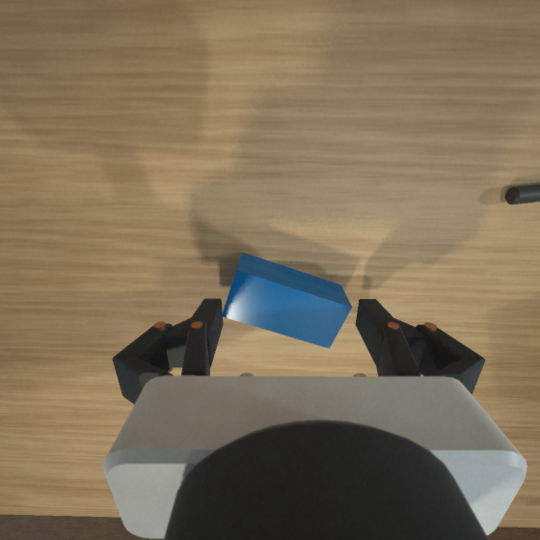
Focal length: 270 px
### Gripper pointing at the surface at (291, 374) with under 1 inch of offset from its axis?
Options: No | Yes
No

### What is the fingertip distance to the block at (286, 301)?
0.4 inches

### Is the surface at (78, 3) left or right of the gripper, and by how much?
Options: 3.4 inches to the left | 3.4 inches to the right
3.4 inches to the left

